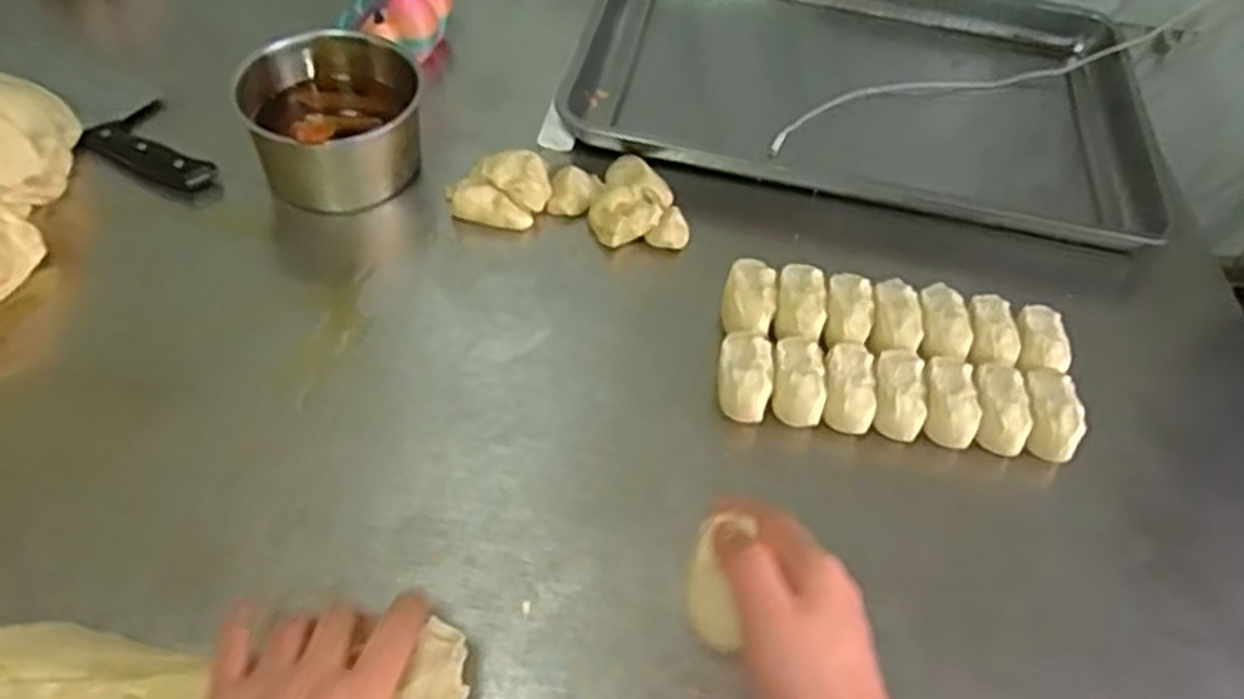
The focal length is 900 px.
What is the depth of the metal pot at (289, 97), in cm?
84.1
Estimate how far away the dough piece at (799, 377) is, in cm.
72.9
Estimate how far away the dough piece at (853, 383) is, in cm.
73.5
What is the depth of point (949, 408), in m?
0.716
